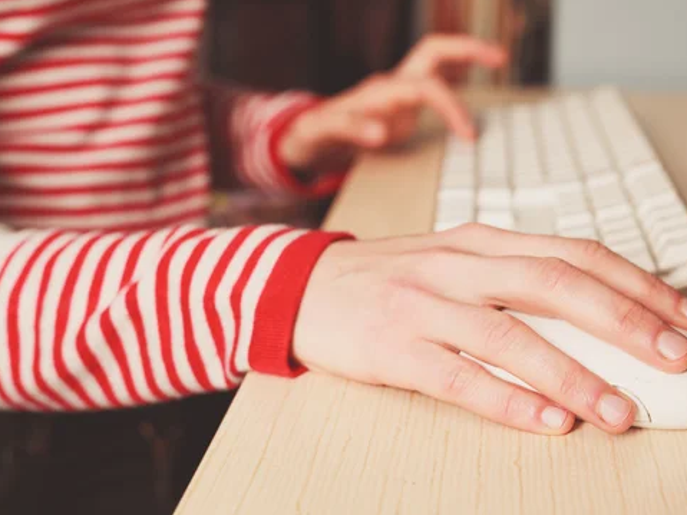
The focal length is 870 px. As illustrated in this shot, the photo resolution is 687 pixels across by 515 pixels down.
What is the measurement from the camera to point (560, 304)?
410 millimetres

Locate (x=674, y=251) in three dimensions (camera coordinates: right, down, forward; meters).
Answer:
(0.19, 0.00, 0.48)

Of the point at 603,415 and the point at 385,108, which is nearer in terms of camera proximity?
the point at 603,415

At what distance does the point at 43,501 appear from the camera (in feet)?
2.28

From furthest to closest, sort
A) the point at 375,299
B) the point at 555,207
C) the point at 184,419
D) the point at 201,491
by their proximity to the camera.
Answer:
the point at 184,419
the point at 555,207
the point at 375,299
the point at 201,491

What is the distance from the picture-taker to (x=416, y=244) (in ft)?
1.57

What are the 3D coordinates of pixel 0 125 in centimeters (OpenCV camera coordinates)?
(-29, -11, 73)

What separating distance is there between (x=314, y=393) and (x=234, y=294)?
2.7 inches

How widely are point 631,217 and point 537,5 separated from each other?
2.36 feet

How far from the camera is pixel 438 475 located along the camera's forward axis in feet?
1.22

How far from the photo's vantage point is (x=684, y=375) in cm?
39

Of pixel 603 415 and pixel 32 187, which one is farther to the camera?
pixel 32 187

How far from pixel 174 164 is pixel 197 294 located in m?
0.40

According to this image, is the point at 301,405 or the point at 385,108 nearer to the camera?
the point at 301,405

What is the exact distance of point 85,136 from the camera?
29.8 inches

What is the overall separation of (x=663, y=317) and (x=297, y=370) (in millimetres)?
187

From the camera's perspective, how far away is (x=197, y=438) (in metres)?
0.76

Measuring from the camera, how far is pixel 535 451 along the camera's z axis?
1.27 ft

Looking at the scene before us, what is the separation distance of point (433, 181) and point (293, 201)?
2.86 ft

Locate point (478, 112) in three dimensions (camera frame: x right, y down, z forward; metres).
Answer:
(0.14, -0.15, 0.87)

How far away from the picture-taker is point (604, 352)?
1.32 feet

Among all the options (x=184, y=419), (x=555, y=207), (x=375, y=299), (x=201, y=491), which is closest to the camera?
(x=201, y=491)

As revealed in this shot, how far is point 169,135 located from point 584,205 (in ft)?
1.38
